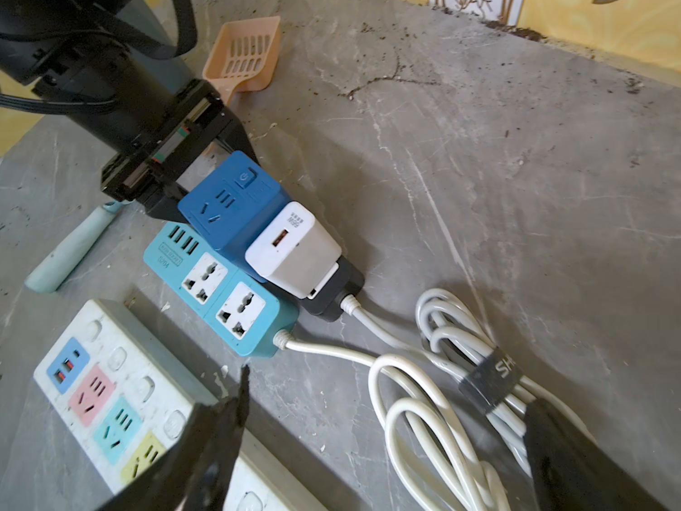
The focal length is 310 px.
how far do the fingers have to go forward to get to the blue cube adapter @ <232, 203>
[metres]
0.129 m.
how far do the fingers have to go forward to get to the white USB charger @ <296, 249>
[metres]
0.110 m.
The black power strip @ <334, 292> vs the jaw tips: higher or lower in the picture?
In the picture, the black power strip @ <334, 292> appears higher than the jaw tips.
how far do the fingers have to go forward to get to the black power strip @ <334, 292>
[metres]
0.129 m.
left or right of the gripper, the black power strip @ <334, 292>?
Should be left.
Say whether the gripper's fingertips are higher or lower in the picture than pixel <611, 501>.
The gripper's fingertips are higher in the picture.
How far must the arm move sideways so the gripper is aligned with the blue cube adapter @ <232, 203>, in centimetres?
Around 9.8 cm to the left.
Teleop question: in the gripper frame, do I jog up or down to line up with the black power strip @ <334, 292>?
Go down.
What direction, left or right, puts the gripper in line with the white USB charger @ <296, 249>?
Left!
